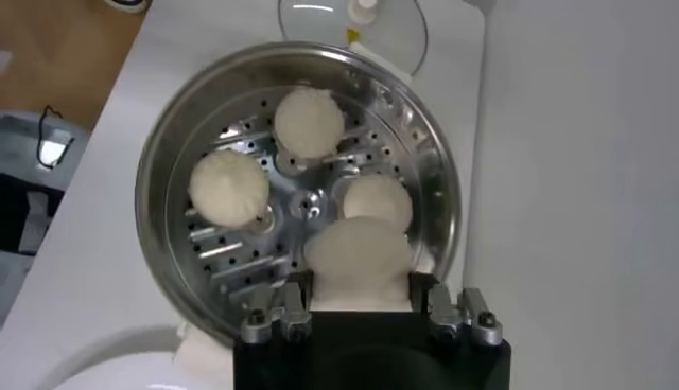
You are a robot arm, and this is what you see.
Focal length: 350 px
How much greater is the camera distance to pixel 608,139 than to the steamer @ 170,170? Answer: around 2.1 inches
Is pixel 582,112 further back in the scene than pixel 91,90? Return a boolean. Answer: false
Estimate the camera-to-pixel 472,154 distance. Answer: around 24.6 inches
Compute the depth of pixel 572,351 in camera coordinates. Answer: around 14.3 inches
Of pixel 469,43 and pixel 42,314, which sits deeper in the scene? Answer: pixel 469,43
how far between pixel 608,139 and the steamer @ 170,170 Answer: around 18.3 inches
